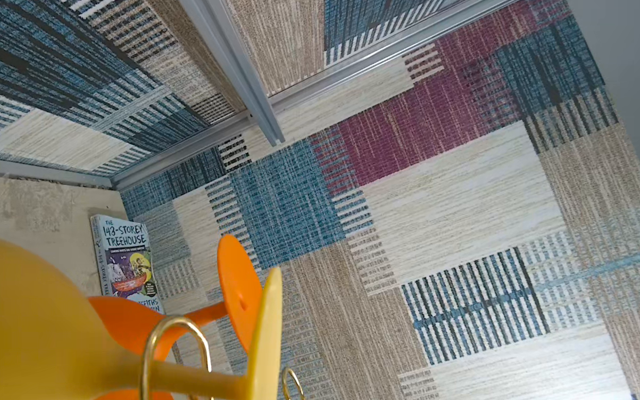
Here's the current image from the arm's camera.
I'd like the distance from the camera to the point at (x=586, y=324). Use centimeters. 74.5 cm
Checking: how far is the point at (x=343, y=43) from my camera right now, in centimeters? 67.9 cm
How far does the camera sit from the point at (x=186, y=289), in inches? 30.3 in
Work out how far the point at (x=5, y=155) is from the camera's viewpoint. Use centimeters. 45.4 cm
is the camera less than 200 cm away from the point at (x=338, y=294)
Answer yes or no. yes
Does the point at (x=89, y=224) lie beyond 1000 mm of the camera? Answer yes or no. no
